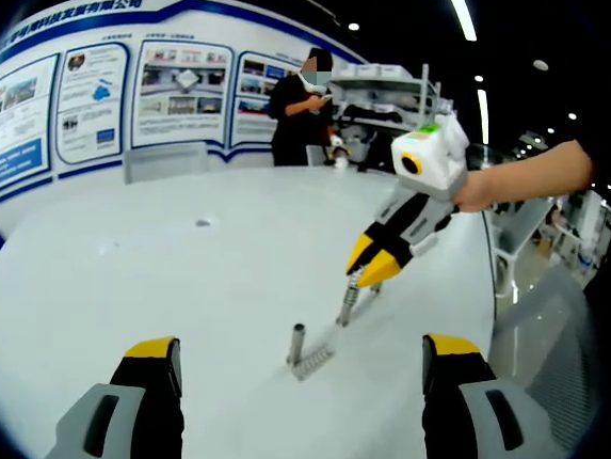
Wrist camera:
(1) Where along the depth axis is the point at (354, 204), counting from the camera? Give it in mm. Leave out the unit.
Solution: 779
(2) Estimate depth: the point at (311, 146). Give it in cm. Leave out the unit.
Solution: 151.3
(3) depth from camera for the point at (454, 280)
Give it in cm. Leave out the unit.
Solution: 39.3
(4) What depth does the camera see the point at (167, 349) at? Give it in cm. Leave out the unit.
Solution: 8.0
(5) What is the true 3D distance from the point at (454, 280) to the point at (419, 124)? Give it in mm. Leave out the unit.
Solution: 2093
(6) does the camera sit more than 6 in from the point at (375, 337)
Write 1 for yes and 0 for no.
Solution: 1
